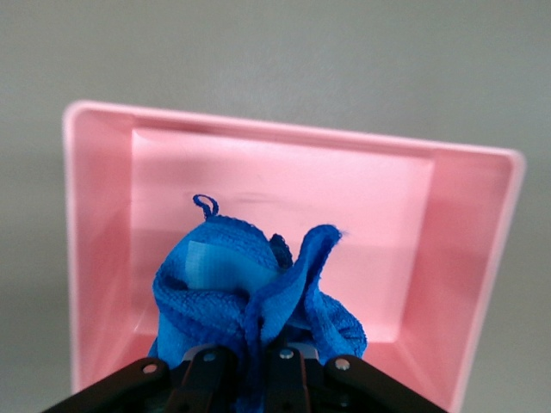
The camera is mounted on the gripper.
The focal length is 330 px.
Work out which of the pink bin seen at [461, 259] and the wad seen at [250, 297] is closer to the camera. The wad.
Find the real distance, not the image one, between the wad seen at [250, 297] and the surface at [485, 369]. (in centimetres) 40.2 cm.
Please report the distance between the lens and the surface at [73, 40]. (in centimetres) 27.5 cm.
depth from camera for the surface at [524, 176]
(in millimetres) 343 mm.
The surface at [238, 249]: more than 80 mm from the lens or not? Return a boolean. True
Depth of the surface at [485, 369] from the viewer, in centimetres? 39.7 cm.
